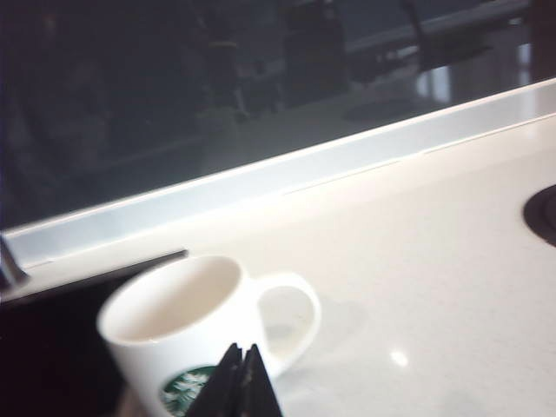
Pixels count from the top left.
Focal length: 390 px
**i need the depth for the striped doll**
Striped doll not found.

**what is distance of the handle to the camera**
Roughly 34.0 cm.

